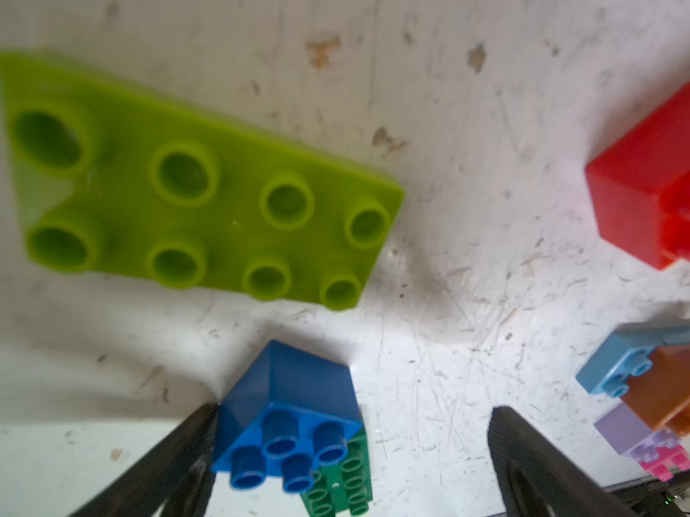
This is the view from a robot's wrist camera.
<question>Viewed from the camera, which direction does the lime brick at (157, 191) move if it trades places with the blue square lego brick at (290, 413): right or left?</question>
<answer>right</answer>
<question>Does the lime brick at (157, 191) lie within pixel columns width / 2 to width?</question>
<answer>no</answer>
